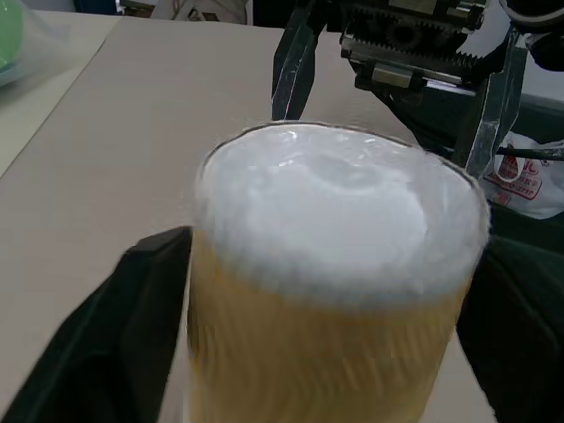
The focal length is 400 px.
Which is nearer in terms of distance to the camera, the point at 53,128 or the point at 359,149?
the point at 359,149

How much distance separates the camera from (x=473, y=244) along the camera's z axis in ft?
0.246

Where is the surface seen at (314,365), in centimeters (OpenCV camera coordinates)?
(0.5, 2.5, 6.3)

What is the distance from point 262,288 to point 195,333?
25mm

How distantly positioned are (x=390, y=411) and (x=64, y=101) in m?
0.425

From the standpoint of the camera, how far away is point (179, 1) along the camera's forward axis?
1.103 meters

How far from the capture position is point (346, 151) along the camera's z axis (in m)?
0.085

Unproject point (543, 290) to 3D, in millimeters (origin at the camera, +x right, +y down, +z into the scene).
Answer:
(44, 13, 66)

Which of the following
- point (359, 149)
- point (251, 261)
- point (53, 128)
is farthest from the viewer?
point (53, 128)

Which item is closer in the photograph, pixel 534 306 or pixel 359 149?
pixel 534 306

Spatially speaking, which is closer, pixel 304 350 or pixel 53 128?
pixel 304 350

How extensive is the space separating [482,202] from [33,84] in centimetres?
45.9

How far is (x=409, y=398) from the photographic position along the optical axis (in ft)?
0.243

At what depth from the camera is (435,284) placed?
65 millimetres

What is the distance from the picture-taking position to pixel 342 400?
0.212 ft

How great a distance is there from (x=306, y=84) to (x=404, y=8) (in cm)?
5.0

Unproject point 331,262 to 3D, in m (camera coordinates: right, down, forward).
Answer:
(0.008, 0.008, 0.062)

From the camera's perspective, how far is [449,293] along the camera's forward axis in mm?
68

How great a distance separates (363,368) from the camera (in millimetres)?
64

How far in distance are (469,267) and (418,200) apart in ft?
0.050

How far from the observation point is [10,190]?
29.2 centimetres

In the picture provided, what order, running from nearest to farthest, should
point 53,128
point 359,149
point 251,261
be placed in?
point 251,261, point 359,149, point 53,128
